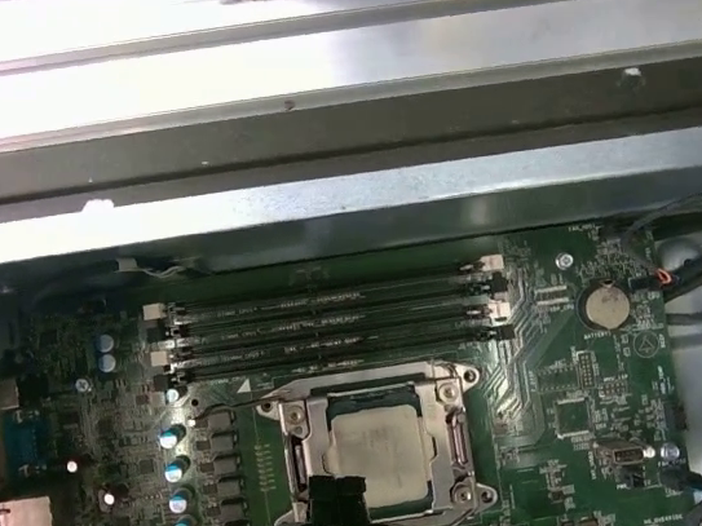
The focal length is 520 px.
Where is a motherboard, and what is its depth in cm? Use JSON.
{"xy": [488, 376], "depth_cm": 23.6}
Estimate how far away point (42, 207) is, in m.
0.087
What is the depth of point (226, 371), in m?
0.234
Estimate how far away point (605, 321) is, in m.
0.231
